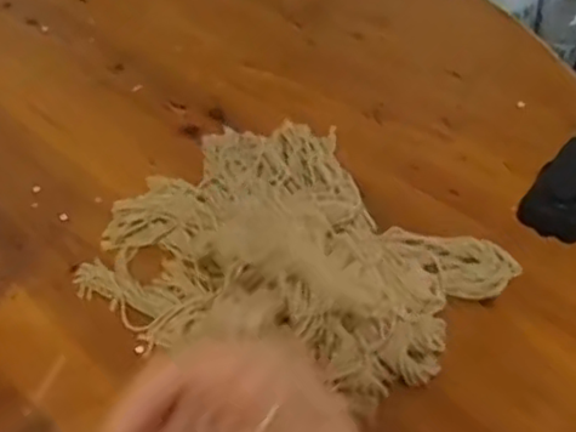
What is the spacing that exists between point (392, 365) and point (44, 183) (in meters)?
0.346

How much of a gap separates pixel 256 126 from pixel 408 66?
0.543ft

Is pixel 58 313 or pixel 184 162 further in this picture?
pixel 184 162

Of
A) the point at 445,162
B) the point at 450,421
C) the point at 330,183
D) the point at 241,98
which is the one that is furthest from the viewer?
the point at 241,98

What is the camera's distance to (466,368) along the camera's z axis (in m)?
0.508

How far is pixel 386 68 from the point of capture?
0.761 m

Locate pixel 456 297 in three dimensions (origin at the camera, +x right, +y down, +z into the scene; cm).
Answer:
(11.4, 5.5, 54.2)

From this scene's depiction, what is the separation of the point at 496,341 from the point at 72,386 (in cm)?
27.8

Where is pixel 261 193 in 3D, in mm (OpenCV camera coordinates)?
(-19, -16, 568)

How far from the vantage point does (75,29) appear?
0.847m

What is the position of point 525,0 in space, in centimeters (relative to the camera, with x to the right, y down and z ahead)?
(57.8, -52.4, 196.9)

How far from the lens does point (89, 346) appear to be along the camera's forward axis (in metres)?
0.536

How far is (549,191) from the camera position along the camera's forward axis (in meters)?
0.600

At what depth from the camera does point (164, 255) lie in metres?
0.588

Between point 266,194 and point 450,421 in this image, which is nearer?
point 450,421

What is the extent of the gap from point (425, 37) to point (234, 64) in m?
0.192

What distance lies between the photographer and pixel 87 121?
2.400 feet

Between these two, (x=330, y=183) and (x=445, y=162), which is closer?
(x=330, y=183)

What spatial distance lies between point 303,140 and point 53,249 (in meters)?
0.217

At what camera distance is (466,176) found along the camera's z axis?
0.641 meters

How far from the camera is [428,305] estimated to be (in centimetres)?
51.8

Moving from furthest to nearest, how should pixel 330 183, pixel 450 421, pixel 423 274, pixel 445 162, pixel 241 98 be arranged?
pixel 241 98, pixel 445 162, pixel 330 183, pixel 423 274, pixel 450 421

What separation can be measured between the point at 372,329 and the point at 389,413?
0.168 ft
